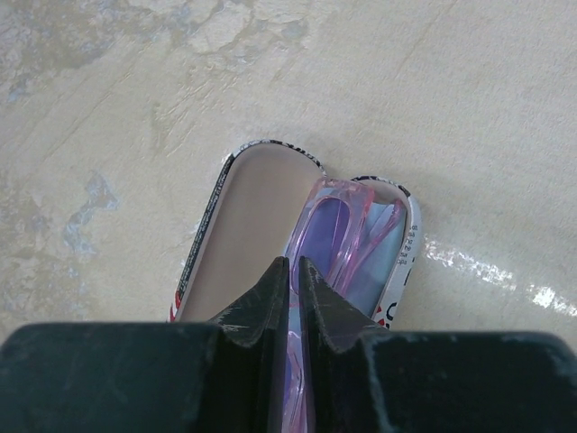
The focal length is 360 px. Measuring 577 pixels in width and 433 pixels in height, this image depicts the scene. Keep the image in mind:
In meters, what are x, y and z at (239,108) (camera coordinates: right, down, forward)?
(-0.035, -0.070, 0.220)

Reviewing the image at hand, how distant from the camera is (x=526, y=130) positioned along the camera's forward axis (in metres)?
0.179

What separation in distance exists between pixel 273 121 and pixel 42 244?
0.194 meters

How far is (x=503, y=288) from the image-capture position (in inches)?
7.09

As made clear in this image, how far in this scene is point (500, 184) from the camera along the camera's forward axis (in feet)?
0.596

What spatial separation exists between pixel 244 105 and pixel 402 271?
0.459 feet

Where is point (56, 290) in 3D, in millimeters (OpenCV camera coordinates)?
(-173, 50, 253)

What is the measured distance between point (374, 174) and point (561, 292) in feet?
0.360

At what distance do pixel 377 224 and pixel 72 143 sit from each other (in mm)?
227

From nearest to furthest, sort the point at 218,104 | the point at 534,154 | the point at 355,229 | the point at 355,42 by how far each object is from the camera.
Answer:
the point at 355,229, the point at 534,154, the point at 355,42, the point at 218,104

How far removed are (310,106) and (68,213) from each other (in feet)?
0.614

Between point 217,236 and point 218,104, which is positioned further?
point 218,104

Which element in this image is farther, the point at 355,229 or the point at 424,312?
the point at 424,312

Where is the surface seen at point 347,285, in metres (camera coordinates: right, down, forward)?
(0.022, 0.027, 0.153)

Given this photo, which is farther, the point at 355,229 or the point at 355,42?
the point at 355,42

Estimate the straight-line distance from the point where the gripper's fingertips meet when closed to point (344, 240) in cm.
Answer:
2.6

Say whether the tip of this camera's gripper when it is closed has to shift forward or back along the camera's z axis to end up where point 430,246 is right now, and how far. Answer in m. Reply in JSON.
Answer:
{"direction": "forward", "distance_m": 0.040}

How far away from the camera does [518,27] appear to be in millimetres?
181

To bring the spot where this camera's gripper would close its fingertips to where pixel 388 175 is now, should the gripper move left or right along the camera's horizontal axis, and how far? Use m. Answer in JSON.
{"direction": "right", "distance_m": 0.052}

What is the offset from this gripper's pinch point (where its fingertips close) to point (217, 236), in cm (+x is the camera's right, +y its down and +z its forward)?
(-3.8, -1.1, 2.9)

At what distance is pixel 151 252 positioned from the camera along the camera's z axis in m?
0.233

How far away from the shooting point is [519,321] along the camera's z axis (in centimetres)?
17.8

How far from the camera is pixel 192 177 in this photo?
22.7 cm

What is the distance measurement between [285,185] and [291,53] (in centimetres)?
8.4

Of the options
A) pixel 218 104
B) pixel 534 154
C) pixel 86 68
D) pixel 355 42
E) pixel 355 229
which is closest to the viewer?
pixel 355 229

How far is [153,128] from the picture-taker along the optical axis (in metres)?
0.235

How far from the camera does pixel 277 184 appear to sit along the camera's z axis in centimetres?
18.8
